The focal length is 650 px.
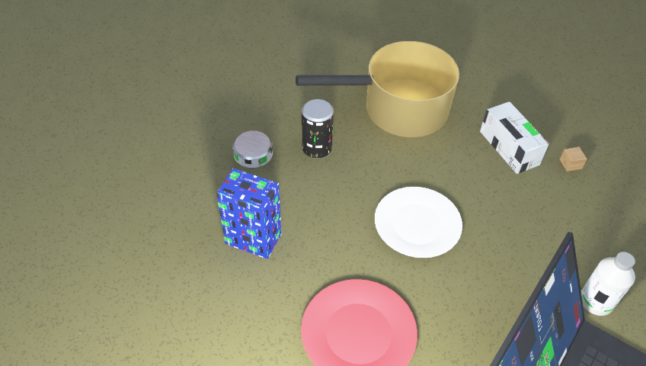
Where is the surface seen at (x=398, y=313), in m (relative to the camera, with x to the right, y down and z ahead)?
(0.135, 0.236, 1.166)

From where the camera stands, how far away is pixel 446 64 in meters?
1.49

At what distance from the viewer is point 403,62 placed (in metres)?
1.54

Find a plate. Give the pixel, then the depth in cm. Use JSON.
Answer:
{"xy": [418, 222], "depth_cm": 130.5}

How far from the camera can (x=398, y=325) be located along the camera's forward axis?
1.15 metres

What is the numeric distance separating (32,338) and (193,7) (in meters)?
0.98

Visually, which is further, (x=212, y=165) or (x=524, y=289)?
(x=212, y=165)

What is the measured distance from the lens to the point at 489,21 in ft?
5.70

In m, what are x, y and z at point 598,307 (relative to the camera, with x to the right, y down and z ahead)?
(0.497, 0.225, 1.168)

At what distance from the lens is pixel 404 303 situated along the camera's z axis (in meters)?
1.17

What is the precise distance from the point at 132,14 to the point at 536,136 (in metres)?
1.08

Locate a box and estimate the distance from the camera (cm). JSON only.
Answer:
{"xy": [250, 213], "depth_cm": 114.9}

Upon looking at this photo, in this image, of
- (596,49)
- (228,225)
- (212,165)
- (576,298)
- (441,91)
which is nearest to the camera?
(576,298)

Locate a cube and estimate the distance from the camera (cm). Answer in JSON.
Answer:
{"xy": [573, 158], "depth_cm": 138.0}

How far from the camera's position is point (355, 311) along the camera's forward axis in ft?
3.86

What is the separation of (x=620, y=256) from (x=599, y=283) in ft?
0.21

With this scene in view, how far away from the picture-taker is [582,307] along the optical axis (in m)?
1.14

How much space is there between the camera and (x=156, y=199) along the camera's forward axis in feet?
4.38

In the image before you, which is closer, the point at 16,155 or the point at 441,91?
the point at 16,155

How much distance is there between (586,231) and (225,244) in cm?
72.4

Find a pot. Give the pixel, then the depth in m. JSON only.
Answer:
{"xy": [404, 80], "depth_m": 1.574}
